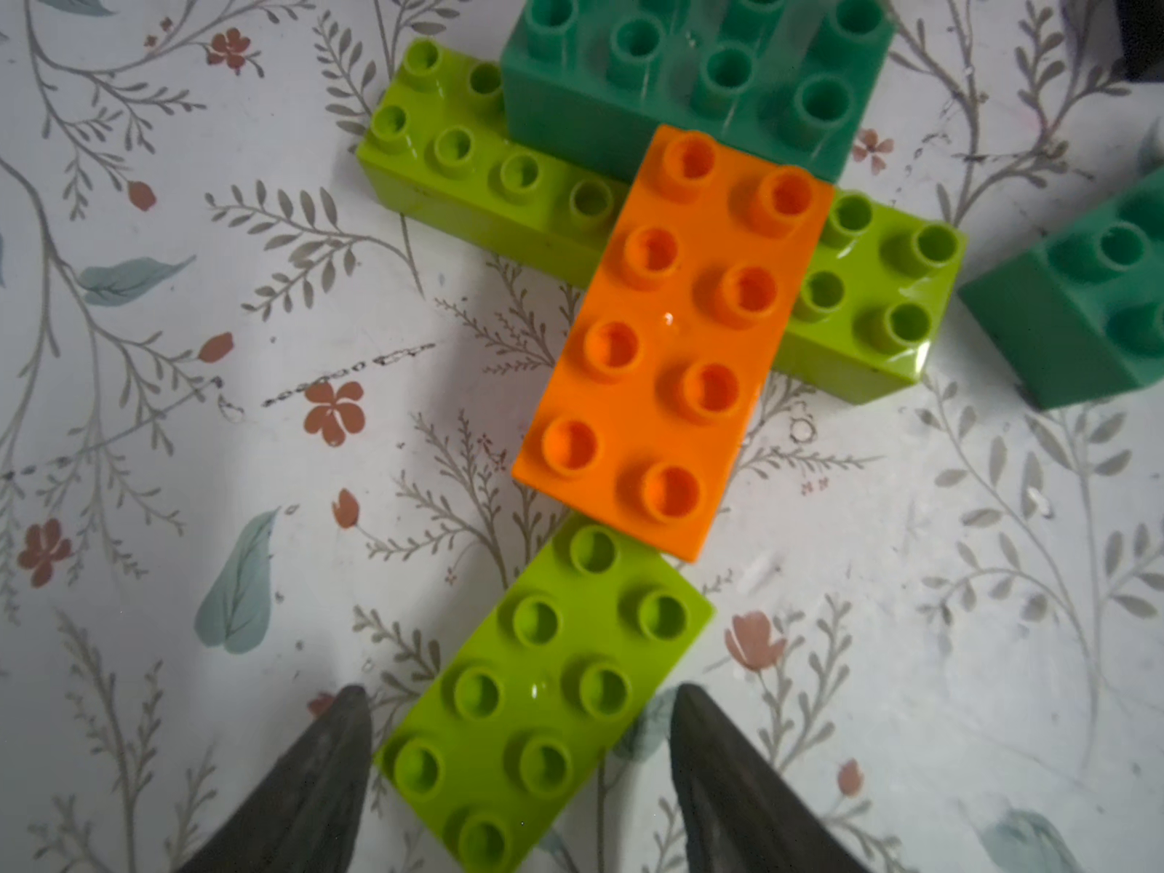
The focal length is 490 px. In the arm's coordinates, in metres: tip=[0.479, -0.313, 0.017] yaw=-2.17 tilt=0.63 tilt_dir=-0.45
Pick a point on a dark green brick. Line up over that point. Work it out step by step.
Dark green brick: at (695, 75)
Spot straight below the gripper: (529, 708)
Error right in the image ≈ 0.033 m
Error up in the image ≈ 0.110 m
Image right, in the arm's axes = (cos(yaw), sin(yaw)) = (cos(-2.17), sin(-2.17)) = (-0.564, -0.826)
Image up, in the arm's axes = (-sin(yaw), cos(yaw)) = (0.826, -0.564)
Move = error right * image right + error up * image up = 0.033 * (-0.564, -0.826) + 0.110 * (0.826, -0.564) = (0.072, -0.089) m
Goal = tip + move = (0.479, -0.313) + (0.072, -0.089) = (0.551, -0.402) m
Distance to move = sqrt(0.072^2 + (-0.089)^2) = 0.114 m
Lined up before the move (within 0.02 m)? 0.114 >= 0.02, so no
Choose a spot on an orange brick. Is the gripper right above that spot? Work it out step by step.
Orange brick: at (672, 340)
Spot straight below the gripper: (529, 708)
Error right in the image ≈ 0.027 m
Error up in the image ≈ 0.062 m
Image right, in the arm's axes = (cos(yaw), sin(yaw)) = (cos(-2.17), sin(-2.17)) = (-0.564, -0.826)
Image up, in the arm's axes = (-sin(yaw), cos(yaw)) = (0.826, -0.564)
Move = error right * image right + error up * image up = 0.027 * (-0.564, -0.826) + 0.062 * (0.826, -0.564) = (0.036, -0.057) m
Goal = tip + move = (0.479, -0.313) + (0.036, -0.057) = (0.515, -0.370) m
Distance to move = sqrt(0.036^2 + (-0.057)^2) = 0.067 m
Lined up (within 0.02 m)? 0.067 >= 0.02, so no
